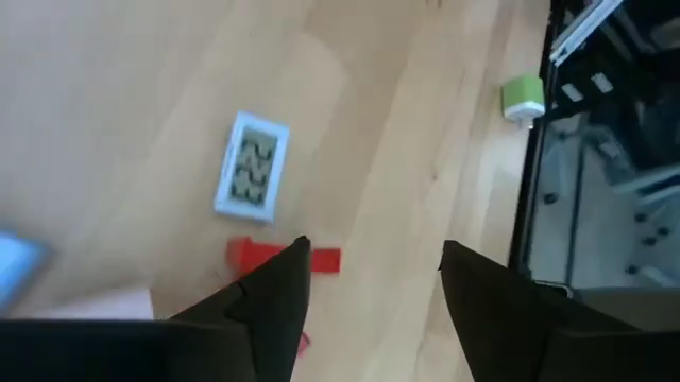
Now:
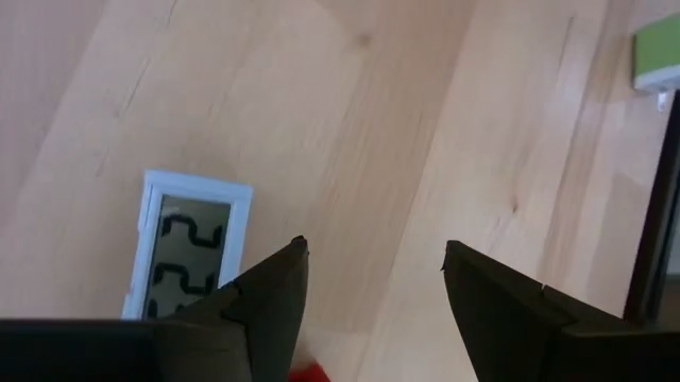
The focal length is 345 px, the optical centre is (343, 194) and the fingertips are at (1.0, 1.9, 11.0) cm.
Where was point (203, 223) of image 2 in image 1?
[262, 146]
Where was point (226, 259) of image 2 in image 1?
[273, 170]
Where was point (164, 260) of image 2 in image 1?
[240, 163]
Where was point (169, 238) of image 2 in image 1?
[245, 152]
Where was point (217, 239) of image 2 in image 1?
[269, 156]
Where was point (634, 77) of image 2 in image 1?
[503, 111]
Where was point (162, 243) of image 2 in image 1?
[241, 155]
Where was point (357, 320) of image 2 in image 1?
[340, 227]
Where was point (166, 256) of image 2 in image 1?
[241, 162]
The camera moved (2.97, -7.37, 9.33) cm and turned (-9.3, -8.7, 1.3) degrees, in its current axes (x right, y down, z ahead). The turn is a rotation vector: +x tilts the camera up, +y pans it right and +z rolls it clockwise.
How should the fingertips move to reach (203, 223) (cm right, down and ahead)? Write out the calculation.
Match in image 1: (262, 146)
Lens distortion: small
Without the rotation = (262, 146) rotated by (9.3, 8.7, -1.3) degrees = (312, 90)
Disparity in y = 90 - 223 = -133 px
Pixels from centre = 90 - 194 = -104 px
Depth = (focal length × move down - pixels from centre × move ahead) / disparity = (345 × (-7.37) - (-104) × 9.33) / (-133) = (-2542.65 - (-970.32)) / (-133) = -1572.33 / (-133) = 11.8 cm
Right of the camera = (x - centre x) × depth / focal length = (203 - 343) × 11.8 / 345 = -4.8 cm
Down from the camera = (y - centre y) × depth / focal length = (223 - 194) × 11.8 / 345 = 1.0 cm
From the fingertips = (right, down, depth) - fingertips = (-4.8, 1.0, 11.8) - (1.0, 1.9, 11.0) = (-5.8, -0.9, 0.8) cm
Between the fingers? no
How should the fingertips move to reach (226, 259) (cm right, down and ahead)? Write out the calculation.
Match in image 1: (273, 170)
Lens distortion: small
Without the rotation = (273, 170) rotated by (9.3, 8.7, -1.3) degrees = (324, 115)
Disparity in y = 115 - 259 = -144 px
Pixels from centre = 115 - 194 = -79 px
Depth = (focal length × move down - pixels from centre × move ahead) / disparity = (345 × (-7.37) - (-79) × 9.33) / (-144) = (-2542.65 - (-737.07)) / (-144) = -1805.58 / (-144) = 12.5 cm
Right of the camera = (x - centre x) × depth / focal length = (226 - 343) × 12.5 / 345 = -4.2 cm
Down from the camera = (y - centre y) × depth / focal length = (259 - 194) × 12.5 / 345 = 2.4 cm
From the fingertips = (right, down, depth) - fingertips = (-4.2, 2.4, 12.5) - (1.0, 1.9, 11.0) = (-5.2, 0.5, 1.5) cm
Between the fingers? no
